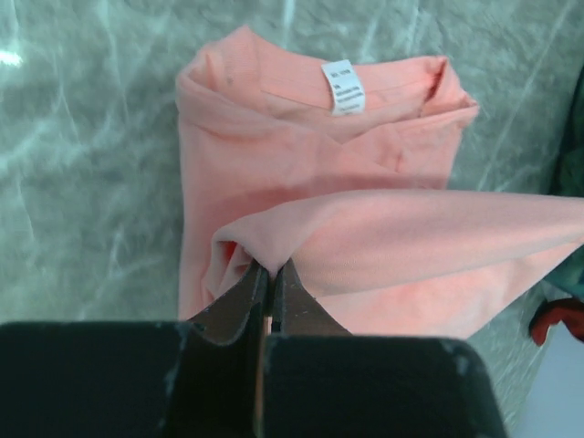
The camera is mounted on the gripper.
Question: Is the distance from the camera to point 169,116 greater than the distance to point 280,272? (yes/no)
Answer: yes

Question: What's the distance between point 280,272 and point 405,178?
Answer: 6.9in

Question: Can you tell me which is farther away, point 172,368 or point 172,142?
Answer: point 172,142

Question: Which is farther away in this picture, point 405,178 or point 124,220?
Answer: point 405,178

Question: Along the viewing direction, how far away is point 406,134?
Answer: 10.0in

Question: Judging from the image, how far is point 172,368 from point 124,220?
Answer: 6.5in

